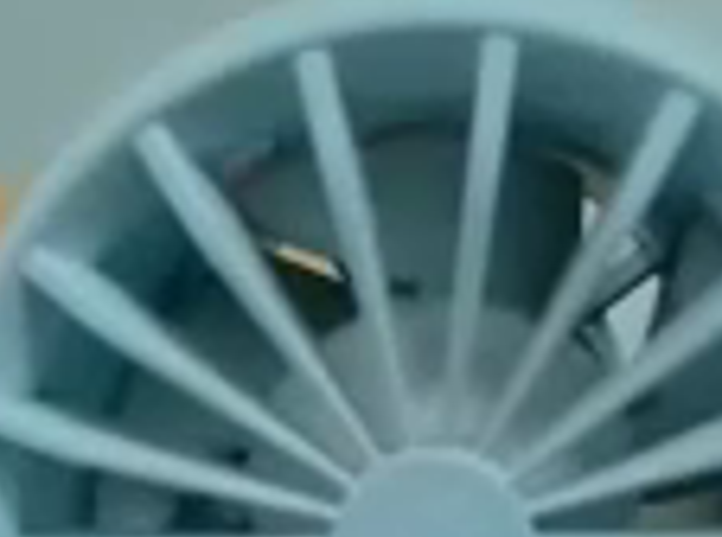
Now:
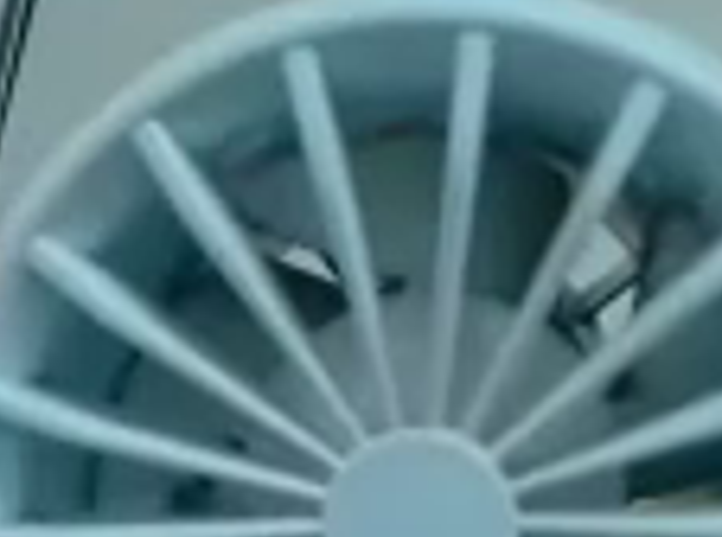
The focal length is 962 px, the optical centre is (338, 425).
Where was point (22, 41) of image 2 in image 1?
out of view
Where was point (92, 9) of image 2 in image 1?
out of view
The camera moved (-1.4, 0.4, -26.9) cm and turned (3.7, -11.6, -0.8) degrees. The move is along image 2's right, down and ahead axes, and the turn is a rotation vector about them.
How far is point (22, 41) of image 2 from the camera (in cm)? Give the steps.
In image 1: out of view, so can't triangulate
Estimated depth ≈ 114.5 cm
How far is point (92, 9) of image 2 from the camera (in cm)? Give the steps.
In image 1: out of view, so can't triangulate
Estimated depth ≈ 115.8 cm
